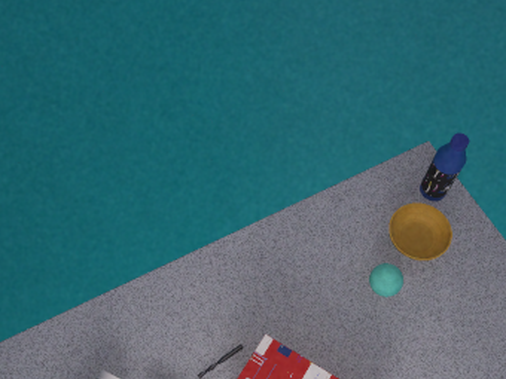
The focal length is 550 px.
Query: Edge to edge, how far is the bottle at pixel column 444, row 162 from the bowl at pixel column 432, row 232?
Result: 3.0 cm
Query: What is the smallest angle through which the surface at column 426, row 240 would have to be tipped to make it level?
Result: 2 deg
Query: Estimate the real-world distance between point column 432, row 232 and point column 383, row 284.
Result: 17.7 cm
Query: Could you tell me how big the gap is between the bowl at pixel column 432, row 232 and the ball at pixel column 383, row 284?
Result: 3.2 cm
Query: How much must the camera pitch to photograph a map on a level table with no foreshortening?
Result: 29 deg
